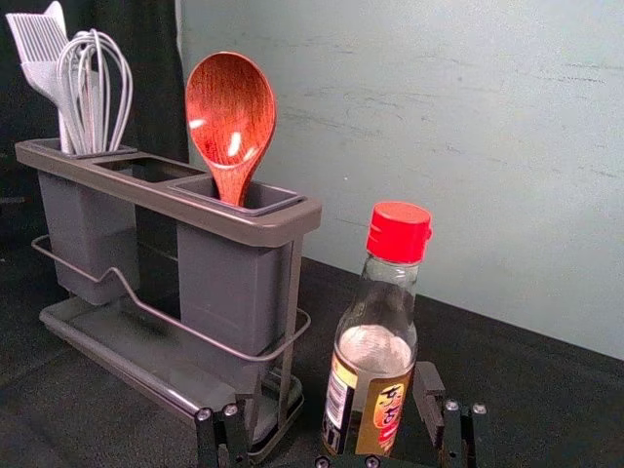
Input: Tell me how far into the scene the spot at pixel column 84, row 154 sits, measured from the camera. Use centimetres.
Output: 25.8 cm.
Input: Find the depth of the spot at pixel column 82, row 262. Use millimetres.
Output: 294 mm.
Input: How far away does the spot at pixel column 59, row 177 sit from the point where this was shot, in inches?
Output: 10.8 in.
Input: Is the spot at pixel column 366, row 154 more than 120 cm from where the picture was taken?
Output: No.
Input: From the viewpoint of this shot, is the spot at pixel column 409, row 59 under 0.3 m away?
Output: No.
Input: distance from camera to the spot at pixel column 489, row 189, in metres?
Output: 0.670 m.
